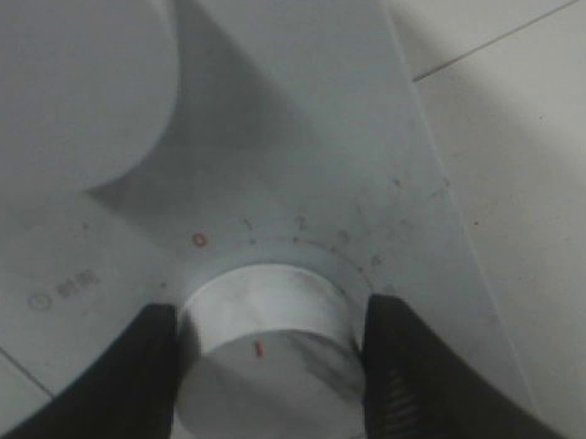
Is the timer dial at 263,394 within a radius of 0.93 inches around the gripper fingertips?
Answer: Yes
